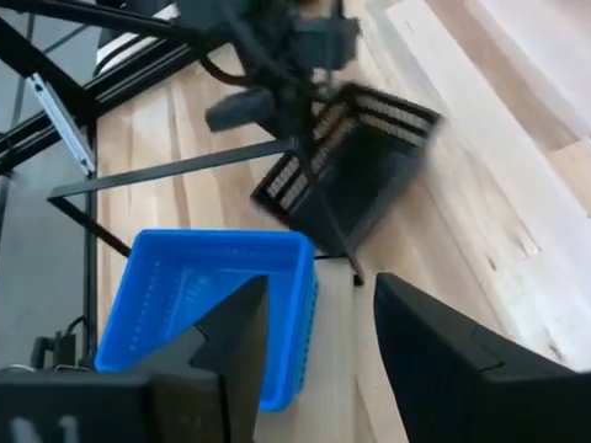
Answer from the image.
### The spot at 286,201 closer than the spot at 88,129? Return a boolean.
True

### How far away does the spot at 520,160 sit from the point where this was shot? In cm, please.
~36.0 cm.

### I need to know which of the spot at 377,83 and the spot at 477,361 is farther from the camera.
The spot at 377,83.

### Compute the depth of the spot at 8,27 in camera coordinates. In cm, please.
~45.6 cm.

